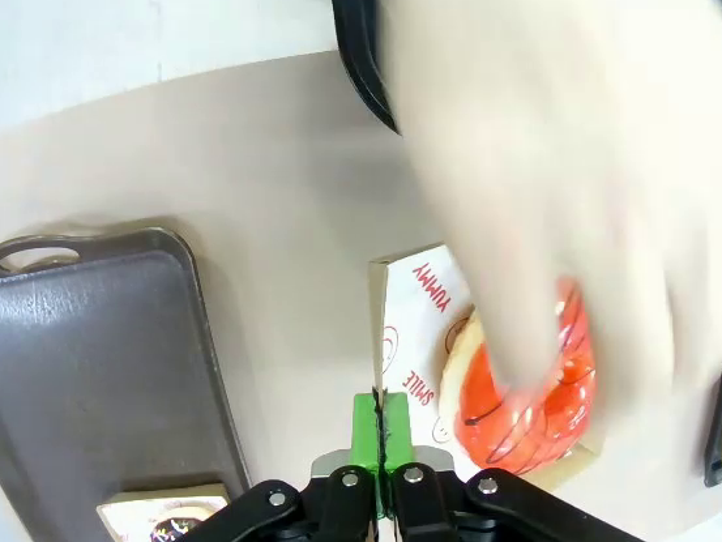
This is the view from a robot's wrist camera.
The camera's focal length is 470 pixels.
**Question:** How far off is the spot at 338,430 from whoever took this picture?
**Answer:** 0.377 meters.

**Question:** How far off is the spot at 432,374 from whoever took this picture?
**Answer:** 0.165 meters.

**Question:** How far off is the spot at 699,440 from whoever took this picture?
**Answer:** 0.423 meters.

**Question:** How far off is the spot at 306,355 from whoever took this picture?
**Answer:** 0.360 meters.

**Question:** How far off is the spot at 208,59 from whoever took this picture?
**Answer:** 0.309 meters.

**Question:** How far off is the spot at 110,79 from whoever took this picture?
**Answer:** 0.305 meters.

